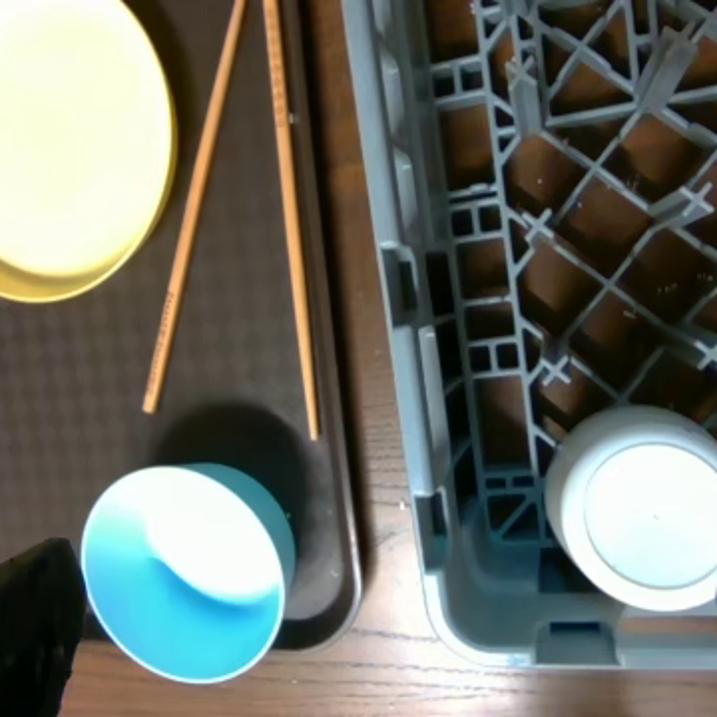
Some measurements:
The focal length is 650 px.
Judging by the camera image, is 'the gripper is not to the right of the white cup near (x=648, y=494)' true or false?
true

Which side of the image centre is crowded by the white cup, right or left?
right

